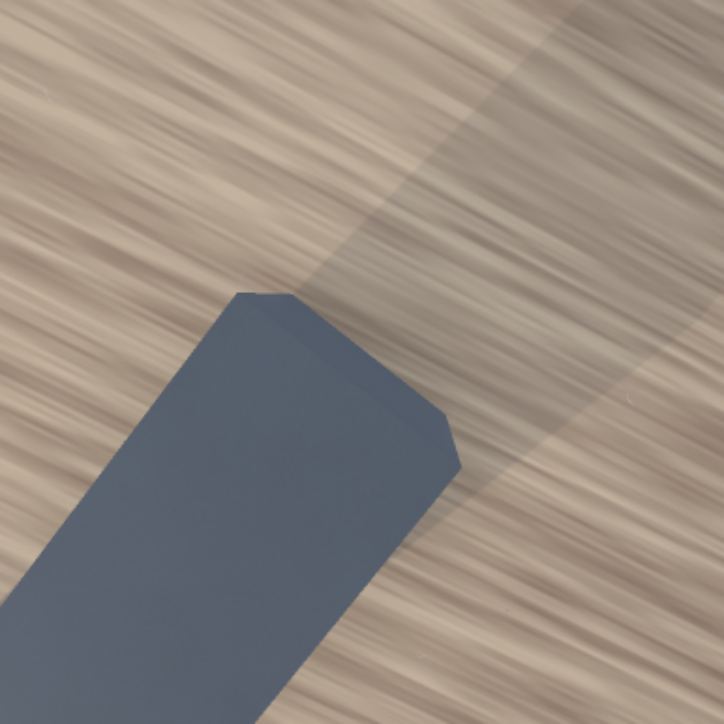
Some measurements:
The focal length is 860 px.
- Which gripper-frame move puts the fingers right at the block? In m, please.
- left 0.033 meters / up 0.005 meters / forward 0.048 meters
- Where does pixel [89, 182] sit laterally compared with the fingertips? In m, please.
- left 0.079 meters
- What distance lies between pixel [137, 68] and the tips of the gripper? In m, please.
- 0.179 meters
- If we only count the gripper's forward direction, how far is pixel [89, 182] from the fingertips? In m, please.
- 0.123 meters
